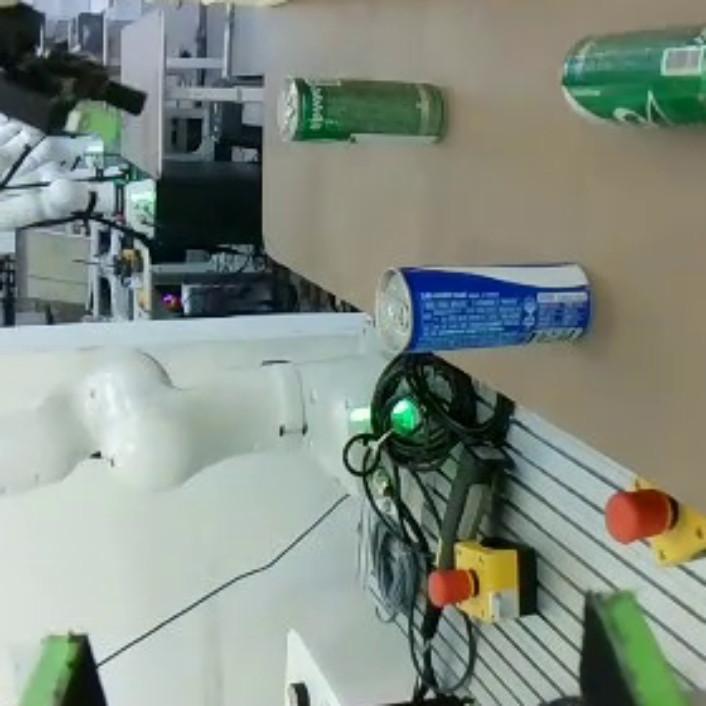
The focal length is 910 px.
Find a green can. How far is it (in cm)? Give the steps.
Position in the image: (318, 109)
Edges: (283, 110), (445, 110)
Size in pixels = 445 - 283 = 162 px
True size ≈ 13.5 cm
Depth = focal length · true size / size in pixels = 910 · 13.5 / 162 = 75.8 cm
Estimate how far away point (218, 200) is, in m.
2.859
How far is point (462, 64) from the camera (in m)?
0.711
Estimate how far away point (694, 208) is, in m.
0.476
